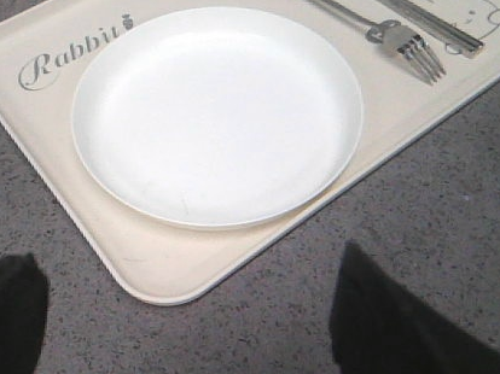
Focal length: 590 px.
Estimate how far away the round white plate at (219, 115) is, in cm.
37.1
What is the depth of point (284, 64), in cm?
41.4
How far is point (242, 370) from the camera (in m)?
0.296
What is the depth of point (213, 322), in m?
0.312
